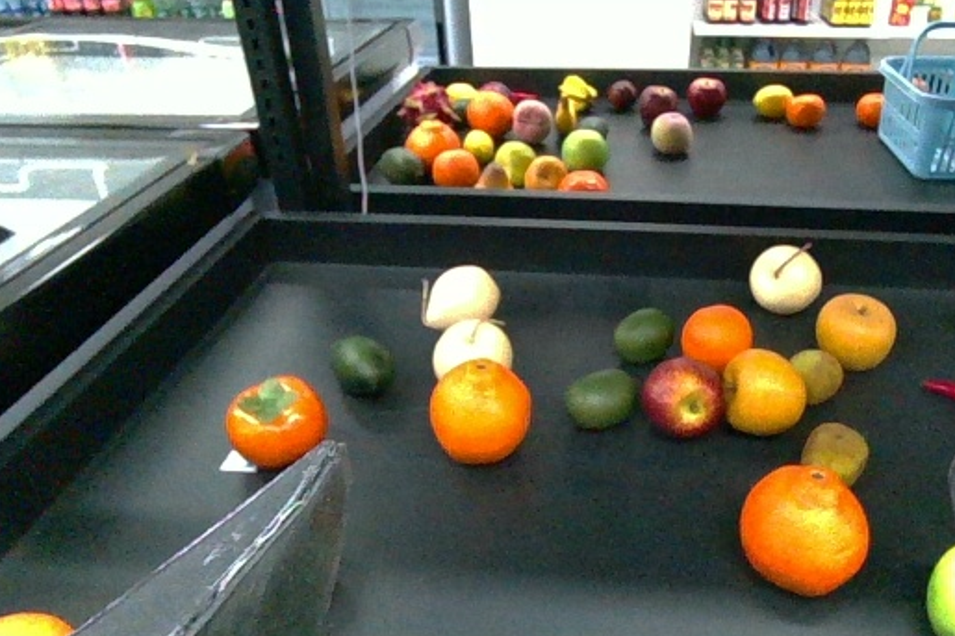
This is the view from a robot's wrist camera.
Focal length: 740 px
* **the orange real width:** 3.9 in
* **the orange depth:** 22.0 in
